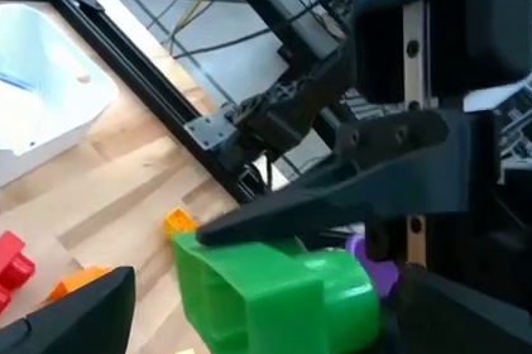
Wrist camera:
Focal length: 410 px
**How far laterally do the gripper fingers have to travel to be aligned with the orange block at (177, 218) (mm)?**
70 millimetres to the left, more or less.

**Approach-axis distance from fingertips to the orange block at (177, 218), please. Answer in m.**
About 0.357 metres.

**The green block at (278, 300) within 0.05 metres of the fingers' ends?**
yes

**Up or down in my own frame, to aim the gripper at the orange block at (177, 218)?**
You'd move down.

